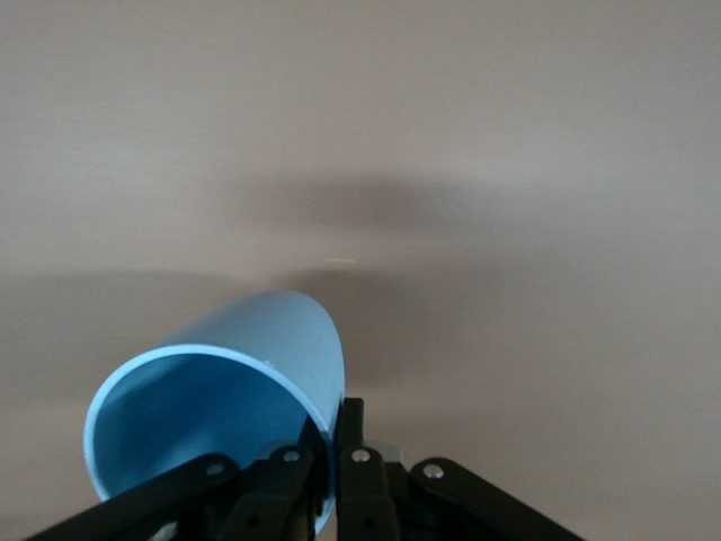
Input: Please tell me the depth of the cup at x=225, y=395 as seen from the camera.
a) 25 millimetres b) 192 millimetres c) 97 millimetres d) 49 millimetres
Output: b)
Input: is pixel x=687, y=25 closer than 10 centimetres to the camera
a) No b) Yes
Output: a)
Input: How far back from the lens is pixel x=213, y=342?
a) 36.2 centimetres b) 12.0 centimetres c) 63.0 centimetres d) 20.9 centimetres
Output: b)
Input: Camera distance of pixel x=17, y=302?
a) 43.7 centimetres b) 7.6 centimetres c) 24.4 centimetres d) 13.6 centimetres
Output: c)
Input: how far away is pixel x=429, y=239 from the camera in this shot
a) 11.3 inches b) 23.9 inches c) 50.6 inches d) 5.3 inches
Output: a)
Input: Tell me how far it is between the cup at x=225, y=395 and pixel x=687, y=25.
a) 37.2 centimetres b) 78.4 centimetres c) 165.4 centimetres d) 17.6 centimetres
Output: a)
